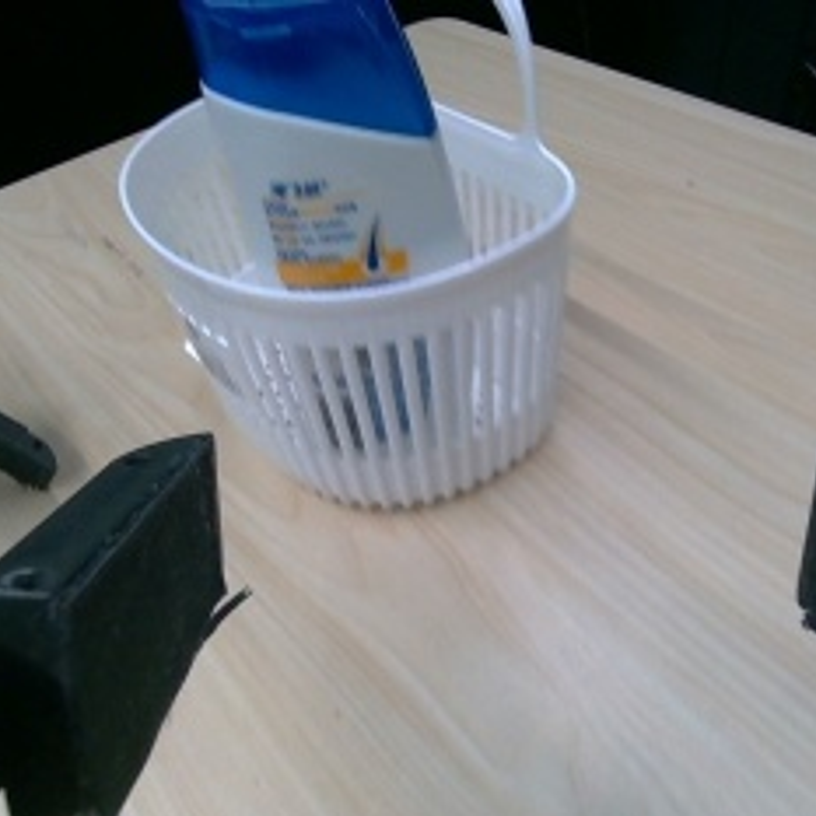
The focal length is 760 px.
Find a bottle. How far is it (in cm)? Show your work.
Location: (320, 117)
Edge pixels: (225, 156), (429, 105)
Apparent size = sqrt((429 - 225)^2 + (156 - 105)^2) = 210 px
Physical size ≈ 5.0 cm
Distance = focal length * physical size / apparent size = 760 * 5.0 / 210 = 18.1 cm
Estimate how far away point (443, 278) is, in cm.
19.7
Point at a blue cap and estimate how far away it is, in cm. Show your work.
Location: (309, 61)
Edge pixels: (201, 68), (418, 68)
Apparent size = 418 - 201 = 217 px
Physical size ≈ 4.9 cm
Distance = focal length * physical size / apparent size = 760 * 4.9 / 217 = 17.2 cm
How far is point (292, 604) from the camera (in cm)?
25.2
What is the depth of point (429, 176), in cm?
19.1
